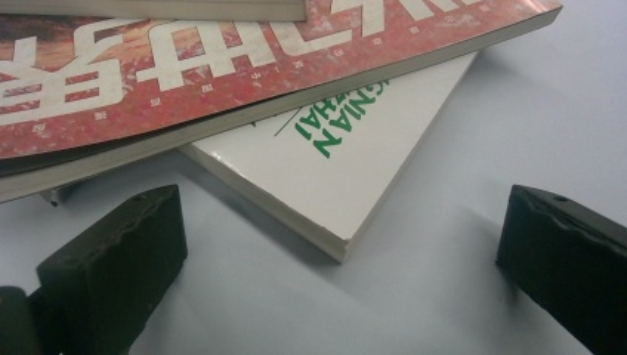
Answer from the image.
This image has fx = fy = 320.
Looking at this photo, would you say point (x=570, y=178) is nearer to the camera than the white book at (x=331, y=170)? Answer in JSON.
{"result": false}
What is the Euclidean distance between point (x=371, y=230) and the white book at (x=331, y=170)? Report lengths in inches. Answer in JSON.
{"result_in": 1.0}
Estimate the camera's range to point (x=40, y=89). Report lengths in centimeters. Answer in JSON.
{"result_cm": 9.0}
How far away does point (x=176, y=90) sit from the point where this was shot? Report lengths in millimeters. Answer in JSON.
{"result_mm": 90}
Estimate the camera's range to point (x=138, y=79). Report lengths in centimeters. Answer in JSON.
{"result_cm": 9.2}
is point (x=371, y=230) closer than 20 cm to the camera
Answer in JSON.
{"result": true}
